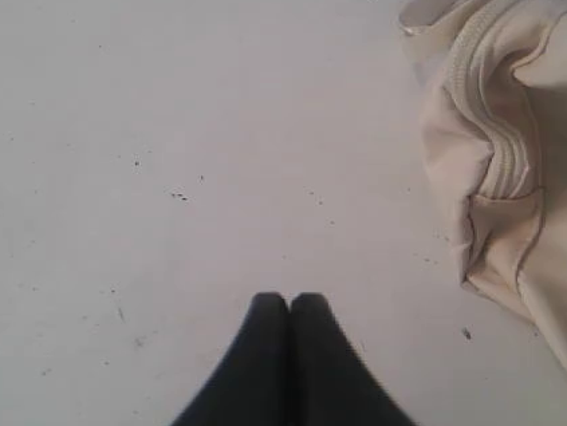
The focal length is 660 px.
From the camera's point of view, which is nearer: point [142, 153] or point [205, 284]? -> Pretty sure it's point [205, 284].
Depth estimate for the zipper tape near [465, 75], please. (in inches) -> 8.9 in.
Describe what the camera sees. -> A beige fabric item with a zipper lies at the right of a scuffed white surface, with dark gripper fingers at the bottom center.
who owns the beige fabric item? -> Can't tell from the photo.
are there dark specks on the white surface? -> Yes, several scattered around.
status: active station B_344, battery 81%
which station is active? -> The active station is B_344.
